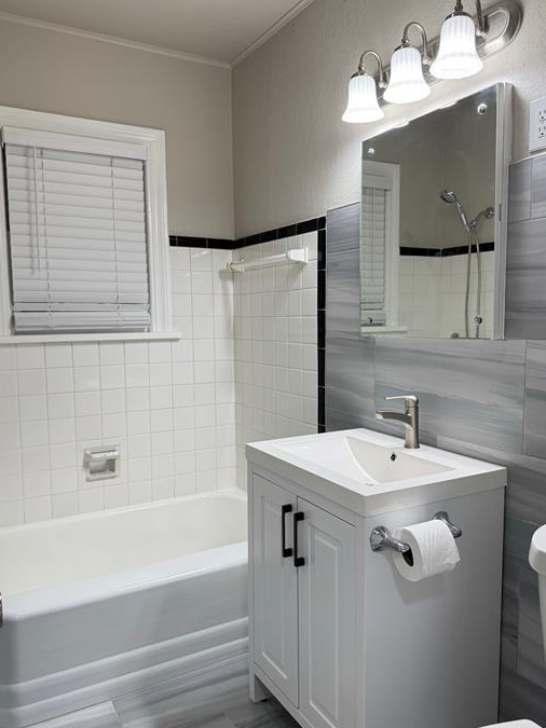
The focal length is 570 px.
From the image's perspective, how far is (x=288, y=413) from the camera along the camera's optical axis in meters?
2.64

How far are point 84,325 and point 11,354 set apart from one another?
345 mm

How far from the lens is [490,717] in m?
1.61

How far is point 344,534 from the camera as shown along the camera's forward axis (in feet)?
4.64

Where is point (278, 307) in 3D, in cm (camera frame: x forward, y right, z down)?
(265, 3, -26)

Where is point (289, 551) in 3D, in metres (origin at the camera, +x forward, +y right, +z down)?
(1.64, 0.05, 0.54)

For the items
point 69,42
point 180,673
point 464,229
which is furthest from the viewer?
point 69,42

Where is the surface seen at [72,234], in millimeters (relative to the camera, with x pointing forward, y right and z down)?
(2651, -925, -599)

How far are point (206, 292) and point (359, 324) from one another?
1110mm

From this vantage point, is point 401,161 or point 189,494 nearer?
point 401,161

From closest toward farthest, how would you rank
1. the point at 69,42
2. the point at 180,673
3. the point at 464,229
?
the point at 464,229, the point at 180,673, the point at 69,42

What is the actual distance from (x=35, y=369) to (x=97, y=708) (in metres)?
1.40

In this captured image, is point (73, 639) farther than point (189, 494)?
No

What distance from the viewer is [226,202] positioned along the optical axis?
303 centimetres

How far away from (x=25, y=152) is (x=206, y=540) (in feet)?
6.69

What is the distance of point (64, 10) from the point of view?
2411mm

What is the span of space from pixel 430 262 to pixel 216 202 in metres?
1.54

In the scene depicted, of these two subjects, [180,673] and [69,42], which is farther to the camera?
[69,42]

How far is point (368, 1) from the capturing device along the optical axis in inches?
79.1

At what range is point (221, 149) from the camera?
9.83 ft

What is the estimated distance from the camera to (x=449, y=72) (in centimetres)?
158

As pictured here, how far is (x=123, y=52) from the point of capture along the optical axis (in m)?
2.70

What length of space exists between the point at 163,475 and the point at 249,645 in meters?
1.19
